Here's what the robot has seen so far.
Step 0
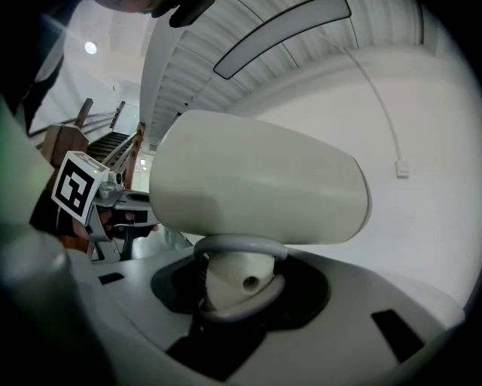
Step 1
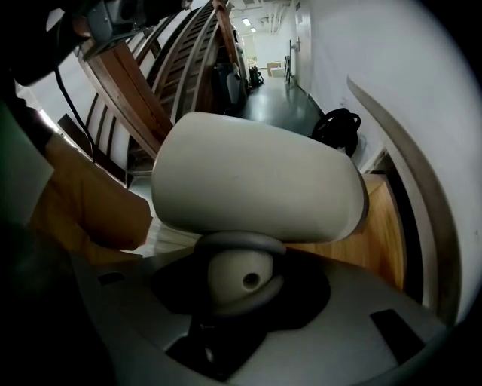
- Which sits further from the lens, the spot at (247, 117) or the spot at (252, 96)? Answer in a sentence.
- The spot at (252, 96) is the more distant one.
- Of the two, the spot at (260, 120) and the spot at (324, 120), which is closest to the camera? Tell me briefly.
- The spot at (324, 120), I think.
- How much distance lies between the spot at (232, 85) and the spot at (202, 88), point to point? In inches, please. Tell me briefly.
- Just about 27 inches.
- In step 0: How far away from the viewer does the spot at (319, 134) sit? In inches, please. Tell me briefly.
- Roughly 29 inches from the viewpoint.
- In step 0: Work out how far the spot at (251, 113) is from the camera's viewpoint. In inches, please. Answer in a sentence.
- It's roughly 54 inches from the lens.
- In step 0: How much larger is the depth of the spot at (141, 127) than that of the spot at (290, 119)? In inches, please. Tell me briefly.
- 44 inches.
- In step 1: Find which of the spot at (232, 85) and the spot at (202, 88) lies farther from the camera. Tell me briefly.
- The spot at (232, 85), by depth.
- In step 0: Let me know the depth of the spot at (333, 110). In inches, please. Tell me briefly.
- Close to 26 inches.
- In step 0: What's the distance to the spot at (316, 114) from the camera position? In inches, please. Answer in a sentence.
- I'd estimate 30 inches.
